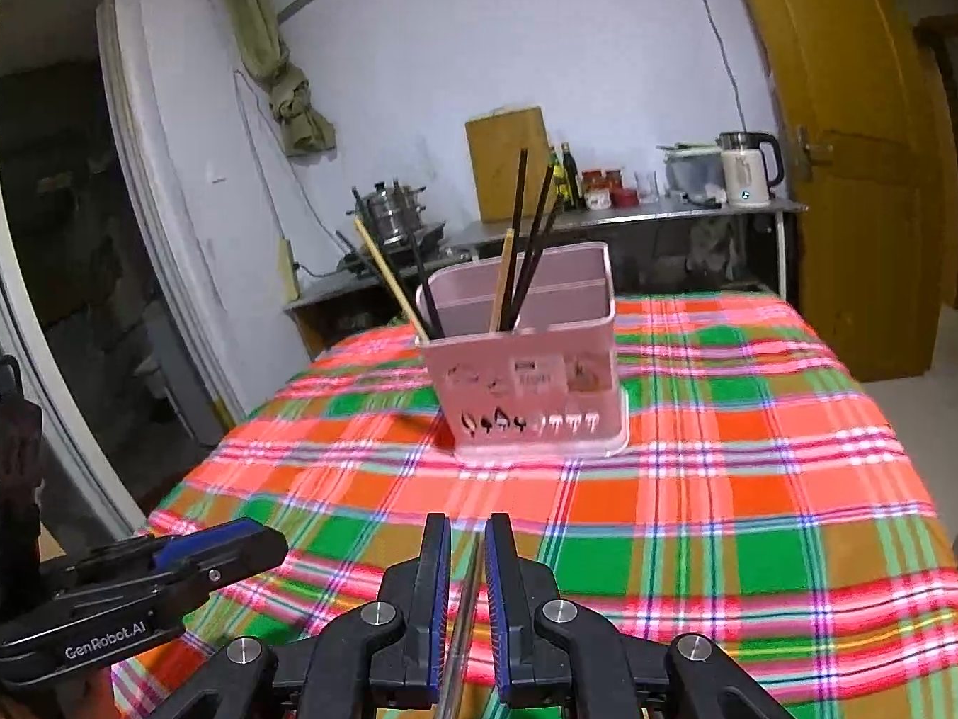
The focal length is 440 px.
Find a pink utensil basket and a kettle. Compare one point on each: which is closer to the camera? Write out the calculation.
Pink utensil basket: pixel (535, 392), depth ≈ 31.3 cm
Kettle: pixel (743, 161), depth ≈ 91.6 cm
Depths: 31.3 < 91.6
Closer: pink utensil basket
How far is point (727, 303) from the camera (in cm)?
50.8
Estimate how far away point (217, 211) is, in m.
1.204
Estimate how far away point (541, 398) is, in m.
0.316
